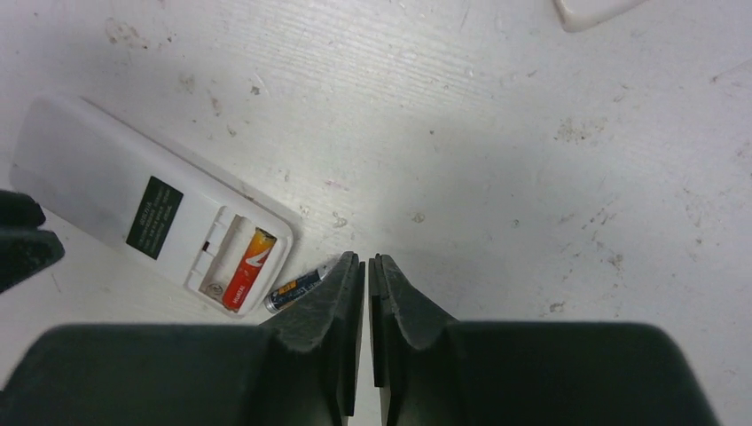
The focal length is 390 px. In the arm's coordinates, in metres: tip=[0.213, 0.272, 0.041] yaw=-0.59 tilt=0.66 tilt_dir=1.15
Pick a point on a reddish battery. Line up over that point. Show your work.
Reddish battery: at (262, 241)
Spot straight below the gripper: (375, 234)
Offset right in the picture ~ -0.051 m
Offset up in the picture ~ -0.001 m
Picture right, in the arm's axes = (cos(yaw), sin(yaw)) = (cos(-0.59), sin(-0.59)) = (0.831, -0.556)
Picture up, in the arm's axes = (-sin(yaw), cos(yaw)) = (0.556, 0.831)
Move = offset right * picture right + offset up * picture up = -0.051 * (0.831, -0.556) + (-0.001) * (0.556, 0.831) = (-0.043, 0.028) m
New position = tip + move = (0.213, 0.272) + (-0.043, 0.028) = (0.170, 0.300) m
Length of the move = sqrt((-0.043)**2 + 0.028**2) = 0.051 m
Lined up already (within 0.02 m)? 0.051 >= 0.02, so no
